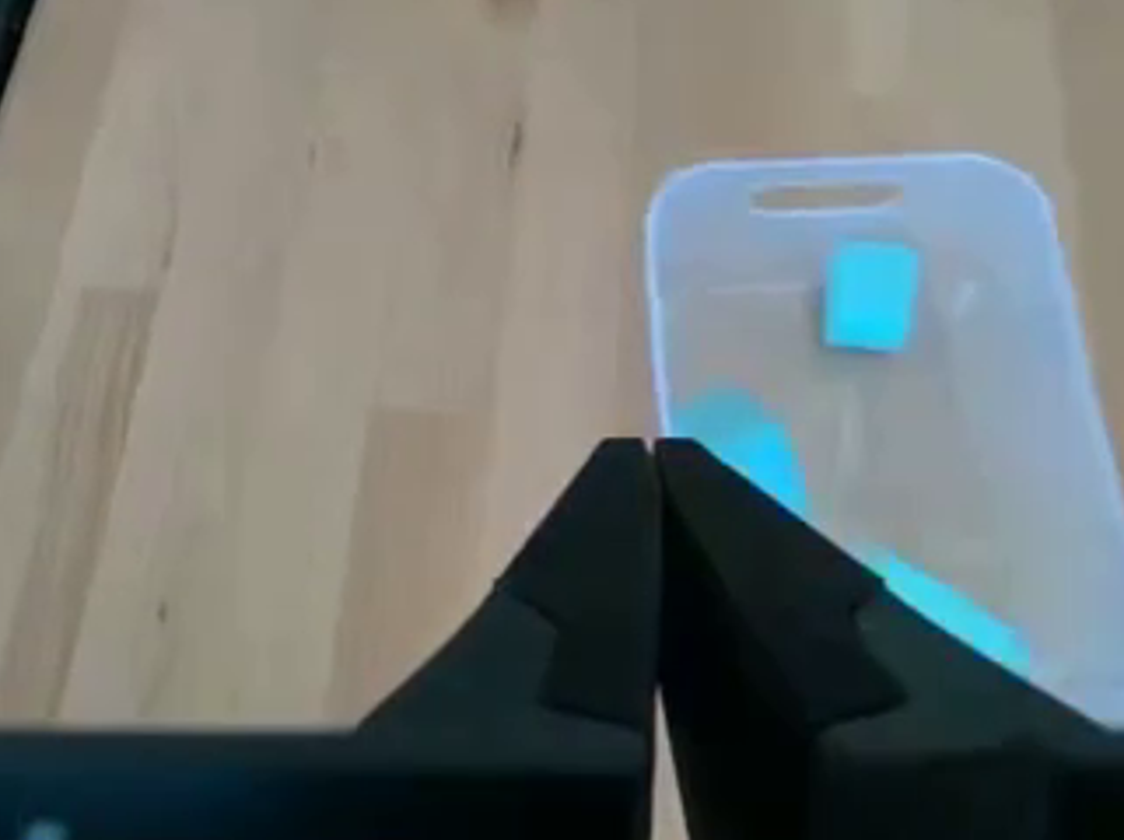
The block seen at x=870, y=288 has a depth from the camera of 436 mm.
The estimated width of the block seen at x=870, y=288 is 35 mm.
